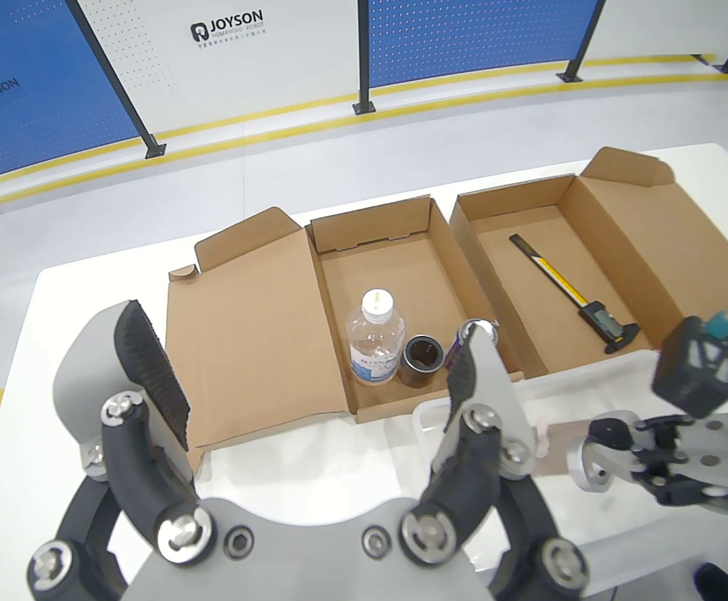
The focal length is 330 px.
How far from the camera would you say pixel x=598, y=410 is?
I'd say 452 mm.
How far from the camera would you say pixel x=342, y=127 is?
I'd say 2184 mm.
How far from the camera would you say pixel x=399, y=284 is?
I'd say 547 mm.
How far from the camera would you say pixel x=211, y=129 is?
I'd say 2186 mm.
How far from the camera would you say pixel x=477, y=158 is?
I'd say 2010 mm.
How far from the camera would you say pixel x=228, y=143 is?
I'd say 2110 mm.
